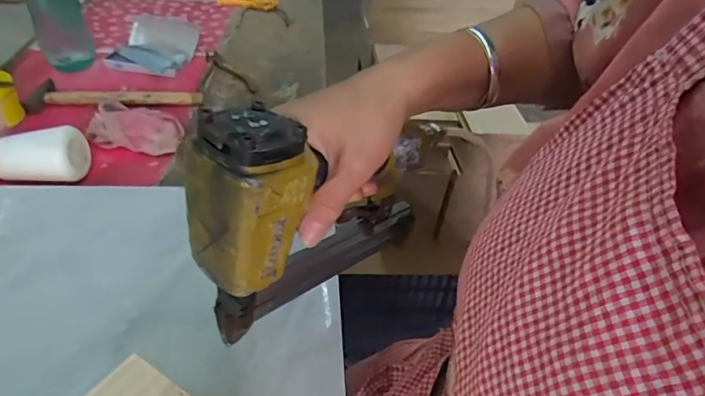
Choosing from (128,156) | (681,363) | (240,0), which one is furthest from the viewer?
(240,0)

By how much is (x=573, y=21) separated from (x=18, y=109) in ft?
2.286

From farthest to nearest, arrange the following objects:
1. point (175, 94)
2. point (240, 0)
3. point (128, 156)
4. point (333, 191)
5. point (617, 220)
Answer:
point (240, 0), point (175, 94), point (128, 156), point (333, 191), point (617, 220)

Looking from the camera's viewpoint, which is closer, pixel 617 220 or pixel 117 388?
pixel 617 220

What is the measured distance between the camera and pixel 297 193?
27.7 centimetres

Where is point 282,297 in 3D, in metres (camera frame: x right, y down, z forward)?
(-0.051, 0.073, 0.356)

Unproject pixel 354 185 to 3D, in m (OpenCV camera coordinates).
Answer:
(0.001, -0.008, 0.308)

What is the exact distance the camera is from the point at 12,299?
439mm

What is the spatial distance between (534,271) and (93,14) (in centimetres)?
107.8

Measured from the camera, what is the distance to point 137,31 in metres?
0.869

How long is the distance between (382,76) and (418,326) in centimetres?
75.1

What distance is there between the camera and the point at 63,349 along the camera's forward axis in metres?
0.406

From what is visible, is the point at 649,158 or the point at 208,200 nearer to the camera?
the point at 649,158

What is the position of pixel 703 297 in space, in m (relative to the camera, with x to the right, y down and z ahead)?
(0.095, 0.027, 0.132)

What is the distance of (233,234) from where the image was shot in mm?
264

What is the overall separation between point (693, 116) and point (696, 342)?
87mm

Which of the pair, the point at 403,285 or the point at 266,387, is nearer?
the point at 266,387

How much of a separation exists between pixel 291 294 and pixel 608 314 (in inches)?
9.72

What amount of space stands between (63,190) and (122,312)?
0.199 metres

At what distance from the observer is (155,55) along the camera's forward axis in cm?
83.3

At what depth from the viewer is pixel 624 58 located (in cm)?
21.7

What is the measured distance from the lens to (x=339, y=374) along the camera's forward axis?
1.315 ft

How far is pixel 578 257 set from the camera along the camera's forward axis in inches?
6.85
